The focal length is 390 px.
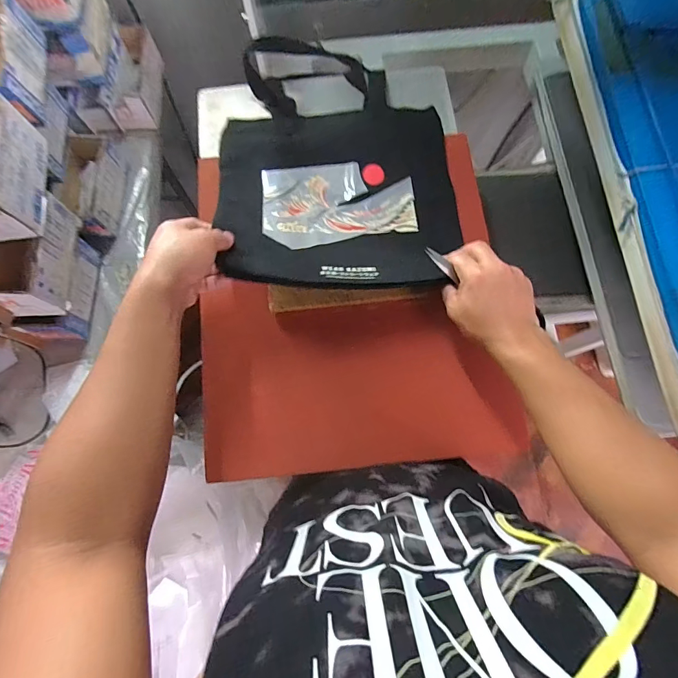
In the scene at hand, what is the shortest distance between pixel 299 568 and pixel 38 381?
60.0 cm

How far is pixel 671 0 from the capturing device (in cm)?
45.9

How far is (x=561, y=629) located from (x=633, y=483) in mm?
191

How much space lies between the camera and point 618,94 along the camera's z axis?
465mm

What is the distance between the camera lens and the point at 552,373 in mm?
381

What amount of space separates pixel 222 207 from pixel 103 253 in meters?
0.320

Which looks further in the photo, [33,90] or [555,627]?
[33,90]

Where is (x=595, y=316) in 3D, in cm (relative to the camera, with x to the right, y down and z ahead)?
(36.8, -3.3, 56.2)

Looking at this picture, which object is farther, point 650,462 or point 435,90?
point 435,90

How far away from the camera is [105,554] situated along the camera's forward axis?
256mm

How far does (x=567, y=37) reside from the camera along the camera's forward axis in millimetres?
518

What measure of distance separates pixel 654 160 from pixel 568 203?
0.503ft

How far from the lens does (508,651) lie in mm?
183

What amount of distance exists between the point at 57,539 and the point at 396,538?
0.221 meters

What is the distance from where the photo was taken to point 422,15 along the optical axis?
2.454 feet

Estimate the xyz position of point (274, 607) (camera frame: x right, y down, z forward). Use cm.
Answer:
(-3.6, 15.0, 21.9)

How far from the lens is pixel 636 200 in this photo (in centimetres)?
43.2

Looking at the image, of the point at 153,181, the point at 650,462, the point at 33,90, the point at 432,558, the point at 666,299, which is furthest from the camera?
the point at 153,181

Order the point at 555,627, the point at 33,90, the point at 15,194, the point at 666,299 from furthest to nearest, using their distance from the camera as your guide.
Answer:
the point at 33,90
the point at 15,194
the point at 666,299
the point at 555,627

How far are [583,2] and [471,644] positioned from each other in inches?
27.37

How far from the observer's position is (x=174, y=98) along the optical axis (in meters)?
0.840

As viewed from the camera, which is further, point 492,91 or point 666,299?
point 492,91

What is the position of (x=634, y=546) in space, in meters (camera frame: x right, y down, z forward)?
(0.238, 0.168, 0.316)
